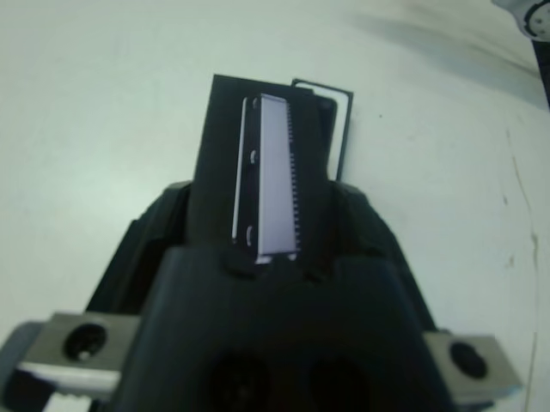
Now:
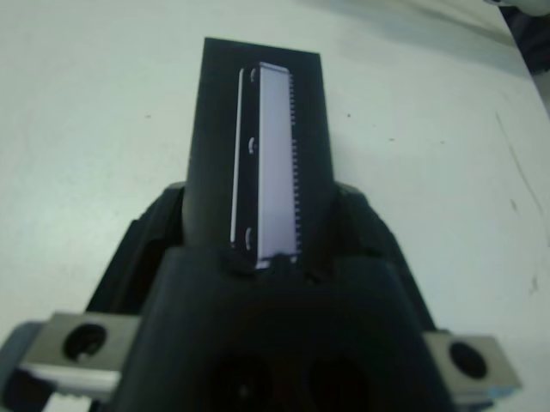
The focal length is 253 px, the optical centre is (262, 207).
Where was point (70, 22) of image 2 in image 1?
[193, 22]
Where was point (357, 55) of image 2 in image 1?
[397, 69]
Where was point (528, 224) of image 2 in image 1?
[513, 214]
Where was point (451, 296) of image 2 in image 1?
[434, 247]
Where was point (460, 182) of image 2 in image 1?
[460, 173]
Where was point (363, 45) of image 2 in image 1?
[403, 63]
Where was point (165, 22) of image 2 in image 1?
[258, 30]
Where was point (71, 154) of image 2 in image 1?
[189, 109]
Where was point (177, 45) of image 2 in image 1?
[264, 47]
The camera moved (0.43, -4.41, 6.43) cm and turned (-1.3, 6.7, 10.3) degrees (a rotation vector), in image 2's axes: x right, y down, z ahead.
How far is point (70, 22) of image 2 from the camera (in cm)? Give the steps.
In image 1: (193, 22)
Lens distortion: too large to triangulate
Depth by eye ≈ 17.0 cm
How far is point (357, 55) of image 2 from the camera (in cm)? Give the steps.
In image 1: (397, 69)
Lens distortion: small
Without the rotation = (397, 69) rotated by (1.3, -6.7, -10.3) degrees = (337, 50)
Shift in x = 337 − 357 = -20 px
Pixels from centre = 337 − 262 = 75 px
Depth = (focal length × move right − pixels from centre × move ahead) ÷ shift = (253 × 0.43 − 75 × 6.43) ÷ (-20) = (108.79 − 482.25) ÷ (-20) = -373.46 ÷ (-20) = 18.7 cm
